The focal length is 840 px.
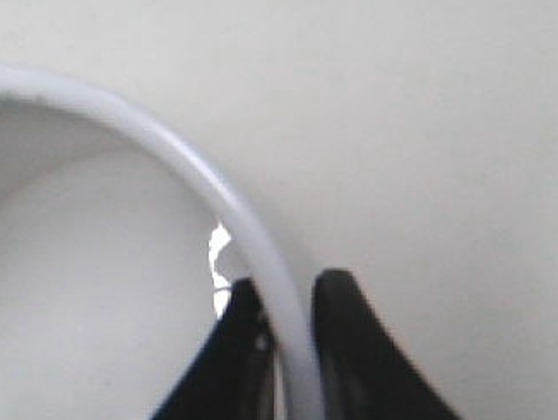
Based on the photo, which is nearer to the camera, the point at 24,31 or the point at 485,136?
the point at 24,31

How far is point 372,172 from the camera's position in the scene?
222mm

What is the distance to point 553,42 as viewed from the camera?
0.231 meters

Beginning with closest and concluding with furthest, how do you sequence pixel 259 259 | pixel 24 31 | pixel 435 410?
1. pixel 435 410
2. pixel 259 259
3. pixel 24 31

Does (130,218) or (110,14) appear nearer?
(130,218)

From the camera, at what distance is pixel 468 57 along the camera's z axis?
22.7 centimetres

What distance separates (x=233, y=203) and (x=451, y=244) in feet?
0.405

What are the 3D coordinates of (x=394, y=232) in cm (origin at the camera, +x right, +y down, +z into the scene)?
(3.0, 0.6, 22.3)

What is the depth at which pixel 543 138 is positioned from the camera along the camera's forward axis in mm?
230

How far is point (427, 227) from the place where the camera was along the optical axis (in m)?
0.224

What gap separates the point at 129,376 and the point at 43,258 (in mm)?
29

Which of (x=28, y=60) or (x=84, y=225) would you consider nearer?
(x=84, y=225)

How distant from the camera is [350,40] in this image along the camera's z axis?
22.2 centimetres

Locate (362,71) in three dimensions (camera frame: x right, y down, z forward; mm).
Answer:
(22, -37, 222)

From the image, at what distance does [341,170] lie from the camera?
221 millimetres

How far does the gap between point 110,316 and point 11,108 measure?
0.188 ft

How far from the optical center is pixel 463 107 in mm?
226

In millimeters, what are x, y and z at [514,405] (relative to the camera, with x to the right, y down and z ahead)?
(61, 50, 227)

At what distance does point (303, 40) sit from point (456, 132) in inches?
1.90

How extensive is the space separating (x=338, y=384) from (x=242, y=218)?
0.029m

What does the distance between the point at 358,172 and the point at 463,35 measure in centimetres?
4.8

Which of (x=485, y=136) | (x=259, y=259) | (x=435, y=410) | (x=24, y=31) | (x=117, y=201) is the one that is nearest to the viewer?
(x=435, y=410)

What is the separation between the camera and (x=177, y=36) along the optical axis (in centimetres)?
21.4
